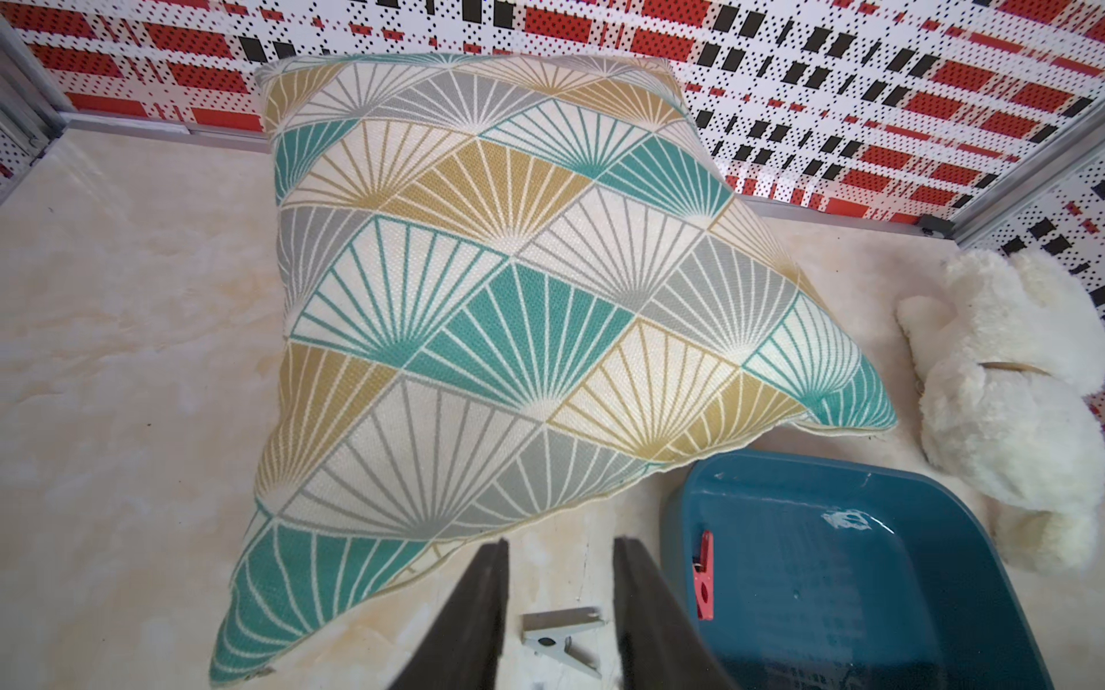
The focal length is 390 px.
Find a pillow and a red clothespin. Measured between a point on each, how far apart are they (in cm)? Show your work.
Pillow: at (554, 324), depth ≈ 20.1 cm
Red clothespin: at (704, 566), depth ≈ 29.4 cm
Offset in the image plane ≈ 20.3 cm
Depth offset = 29.4 − 20.1 = 9.3 cm
Distance = √(offset in the image plane² + depth offset²) = √(20.3² + 9.3²) = 22.3 cm
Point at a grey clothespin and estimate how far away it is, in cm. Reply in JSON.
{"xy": [550, 628], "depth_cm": 26.3}
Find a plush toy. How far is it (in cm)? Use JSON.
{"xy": [1007, 348], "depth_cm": 35.4}
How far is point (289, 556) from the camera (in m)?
0.167
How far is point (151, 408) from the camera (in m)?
0.287
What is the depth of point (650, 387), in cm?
21.5
